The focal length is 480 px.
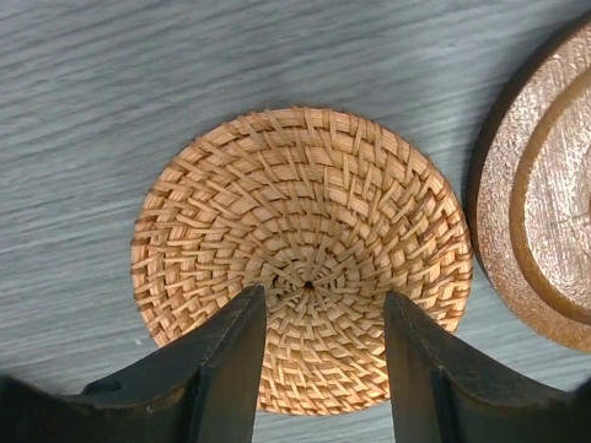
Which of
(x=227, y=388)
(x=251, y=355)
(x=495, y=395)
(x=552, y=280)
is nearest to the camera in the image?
(x=495, y=395)

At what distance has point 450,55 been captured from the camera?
0.428ft

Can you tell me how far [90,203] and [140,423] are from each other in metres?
0.113

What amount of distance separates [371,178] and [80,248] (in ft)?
0.309

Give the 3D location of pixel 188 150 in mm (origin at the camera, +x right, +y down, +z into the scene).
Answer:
(-30, -20, 140)

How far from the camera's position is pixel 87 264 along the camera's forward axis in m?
0.159

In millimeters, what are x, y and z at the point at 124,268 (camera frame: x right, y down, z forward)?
(-55, 15, 158)

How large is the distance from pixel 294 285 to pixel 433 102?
0.068m

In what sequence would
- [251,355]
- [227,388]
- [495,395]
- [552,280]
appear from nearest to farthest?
[495,395] → [227,388] → [251,355] → [552,280]

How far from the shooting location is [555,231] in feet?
0.447

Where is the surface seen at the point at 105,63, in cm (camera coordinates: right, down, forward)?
(-5.2, -4.3, 13.7)

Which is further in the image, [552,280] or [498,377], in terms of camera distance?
[552,280]

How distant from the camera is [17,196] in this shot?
15.2cm

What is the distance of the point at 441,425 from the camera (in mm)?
70

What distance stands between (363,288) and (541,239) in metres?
0.055

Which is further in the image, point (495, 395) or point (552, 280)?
point (552, 280)

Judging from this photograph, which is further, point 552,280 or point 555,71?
point 552,280

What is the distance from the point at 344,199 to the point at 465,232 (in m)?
0.037

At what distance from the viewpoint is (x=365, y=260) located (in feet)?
0.478

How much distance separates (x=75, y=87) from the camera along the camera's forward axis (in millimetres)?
140

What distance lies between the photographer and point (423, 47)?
0.130m

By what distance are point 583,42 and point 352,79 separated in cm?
6.0

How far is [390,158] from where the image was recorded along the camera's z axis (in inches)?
5.34
